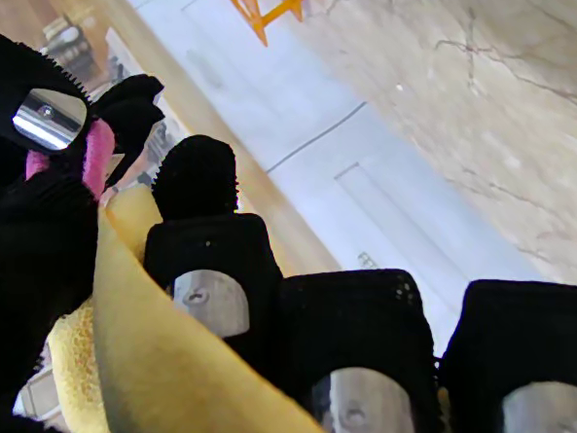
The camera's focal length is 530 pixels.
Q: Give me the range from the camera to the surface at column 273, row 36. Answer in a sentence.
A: Its depth is about 0.614m.
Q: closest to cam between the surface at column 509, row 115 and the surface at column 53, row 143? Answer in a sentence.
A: That's the surface at column 53, row 143.
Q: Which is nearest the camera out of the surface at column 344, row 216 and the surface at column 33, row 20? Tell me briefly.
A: the surface at column 344, row 216
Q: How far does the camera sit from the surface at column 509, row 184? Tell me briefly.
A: 0.356m, roughly.
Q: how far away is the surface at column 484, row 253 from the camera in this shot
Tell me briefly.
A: Roughly 0.449m from the viewpoint.
